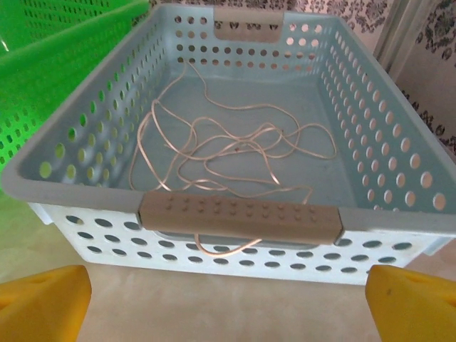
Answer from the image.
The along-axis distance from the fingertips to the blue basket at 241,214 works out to 0.021 metres.
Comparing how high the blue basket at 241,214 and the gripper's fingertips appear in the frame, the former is higher.
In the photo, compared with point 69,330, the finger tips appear higher.
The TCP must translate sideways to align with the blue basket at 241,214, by 0.005 metres to the right.
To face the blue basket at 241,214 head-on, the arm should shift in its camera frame up.
